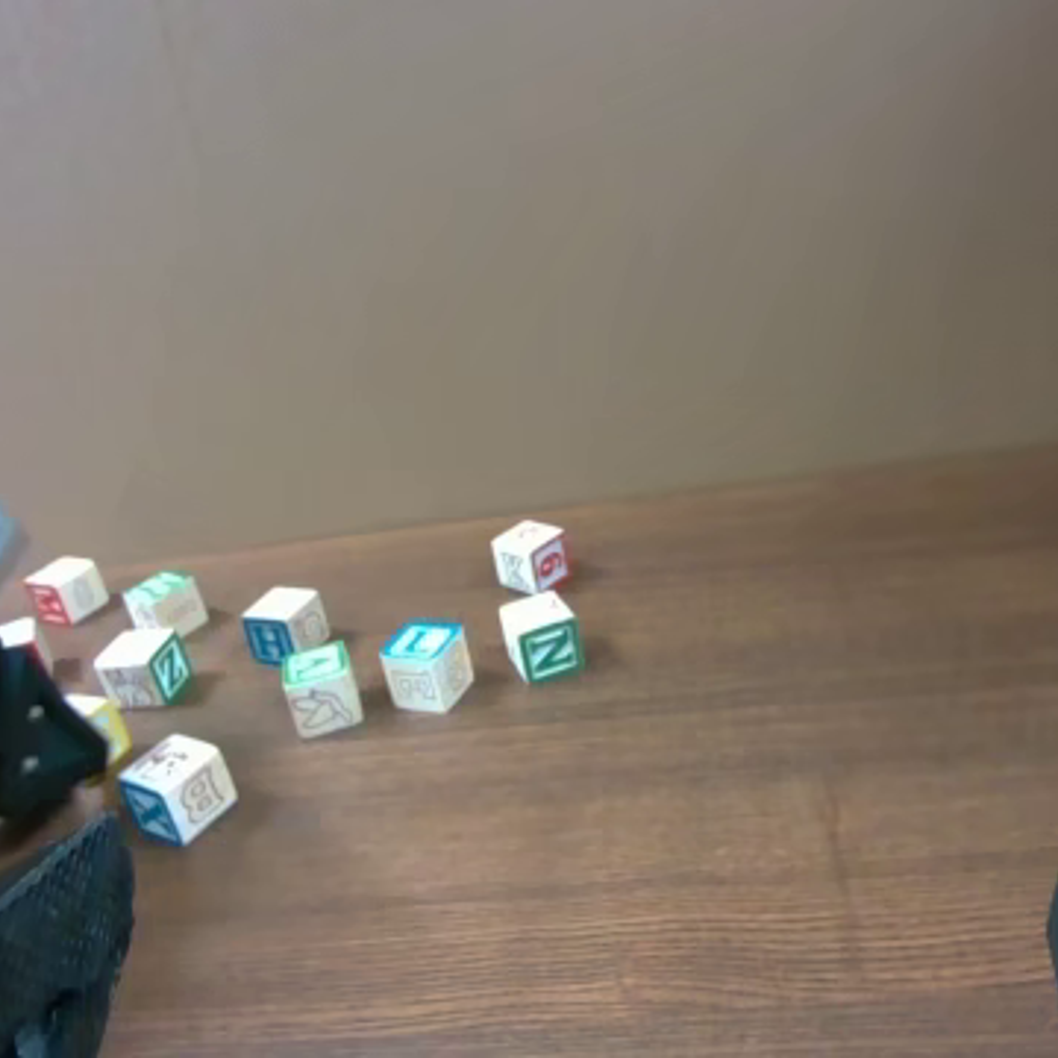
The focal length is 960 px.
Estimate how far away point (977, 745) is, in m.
0.371
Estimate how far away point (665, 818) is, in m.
0.361
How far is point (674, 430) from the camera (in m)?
0.621
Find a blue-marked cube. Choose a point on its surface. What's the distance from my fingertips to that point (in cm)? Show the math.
Where the fingertips would meet: at (591, 876), depth ≈ 9.5 cm
Blue-marked cube: at (286, 621), depth ≈ 49.2 cm
Ahead = object depth - fingertip depth = 49.2 - 9.5 = 39.7 cm
Right of the fingertips ≈ -15.8 cm
Down from the fingertips ≈ 1.5 cm
Total distance = sqrt(ahead^2 + right^2 + down^2) = sqrt(39.7^2 + (-15.8)^2 + 1.5^2) = 42.8 cm
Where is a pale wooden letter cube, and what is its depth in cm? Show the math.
Pixel: (318, 674)
Edge pixels: (310, 652), (333, 731)
Size in pixels = sqrt((333 - 310)^2 + (731 - 652)^2) = 82 px
Real size ≈ 3.8 cm
Distance = focal length * real size / size in pixels = 960 * 3.8 / 82 = 44.5 cm
